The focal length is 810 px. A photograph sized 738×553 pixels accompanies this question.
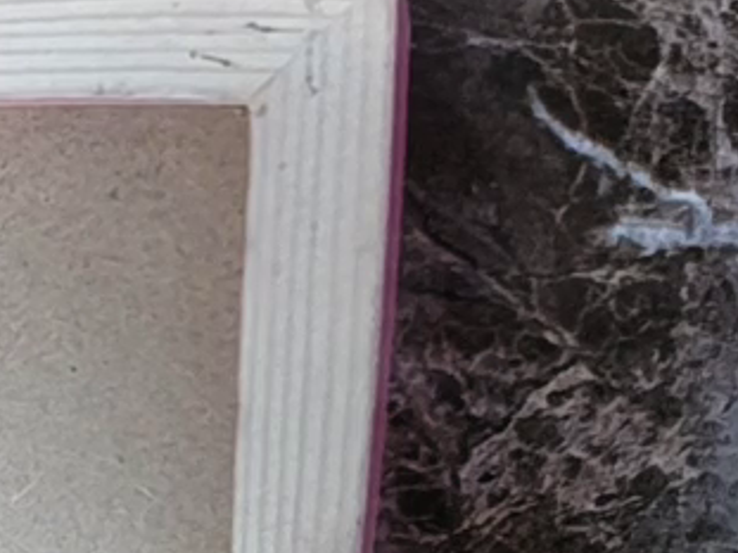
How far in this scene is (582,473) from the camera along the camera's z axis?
0.325 ft

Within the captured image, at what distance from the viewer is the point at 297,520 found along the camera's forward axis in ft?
0.298

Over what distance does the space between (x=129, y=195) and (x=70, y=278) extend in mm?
13

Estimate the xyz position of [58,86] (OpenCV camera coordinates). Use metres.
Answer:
(-0.035, -0.022, 0.086)

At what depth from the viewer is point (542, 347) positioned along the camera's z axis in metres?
0.098

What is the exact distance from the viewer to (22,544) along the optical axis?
0.330 feet

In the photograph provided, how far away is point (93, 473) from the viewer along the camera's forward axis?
0.326 feet

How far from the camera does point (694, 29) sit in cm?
9.2

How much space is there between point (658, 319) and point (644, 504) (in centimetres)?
2.4

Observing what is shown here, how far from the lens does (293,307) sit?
89 millimetres

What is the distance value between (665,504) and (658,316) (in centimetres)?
2.5

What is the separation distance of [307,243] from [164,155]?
2.3 cm

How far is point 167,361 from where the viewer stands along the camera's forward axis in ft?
0.322

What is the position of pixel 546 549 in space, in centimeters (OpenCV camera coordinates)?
(2.4, 3.5, 10.1)

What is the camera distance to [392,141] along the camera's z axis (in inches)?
3.35

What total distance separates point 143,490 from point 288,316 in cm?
3.2

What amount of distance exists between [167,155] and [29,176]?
1.9 centimetres

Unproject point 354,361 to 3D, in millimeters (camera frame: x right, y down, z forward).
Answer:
(-2, 9, 89)
